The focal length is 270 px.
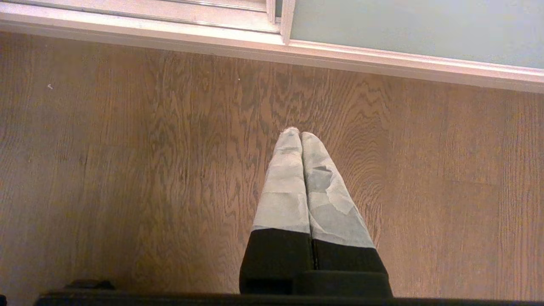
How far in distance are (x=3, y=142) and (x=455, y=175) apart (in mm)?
1028

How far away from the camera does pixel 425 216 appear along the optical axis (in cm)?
63.6

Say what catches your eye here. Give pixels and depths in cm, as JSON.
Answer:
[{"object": "wooden floor", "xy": [127, 170], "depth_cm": 60.7}]

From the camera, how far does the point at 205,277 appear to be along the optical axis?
1.994ft

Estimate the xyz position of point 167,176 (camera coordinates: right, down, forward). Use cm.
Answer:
(-23.8, 5.0, 61.1)

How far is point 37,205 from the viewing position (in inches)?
23.49

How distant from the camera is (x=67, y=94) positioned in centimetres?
60.6

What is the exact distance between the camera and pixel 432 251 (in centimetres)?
63.5

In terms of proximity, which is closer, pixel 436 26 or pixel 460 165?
pixel 436 26

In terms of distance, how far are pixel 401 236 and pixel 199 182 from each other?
48.1 centimetres

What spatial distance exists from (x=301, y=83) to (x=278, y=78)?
54mm

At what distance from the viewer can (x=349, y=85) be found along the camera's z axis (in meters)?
0.632

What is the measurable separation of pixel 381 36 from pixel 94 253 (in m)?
0.733

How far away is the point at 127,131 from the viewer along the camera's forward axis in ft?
1.999

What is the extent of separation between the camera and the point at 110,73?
61.1 cm

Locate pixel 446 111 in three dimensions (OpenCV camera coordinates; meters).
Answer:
(0.408, -0.101, 0.642)
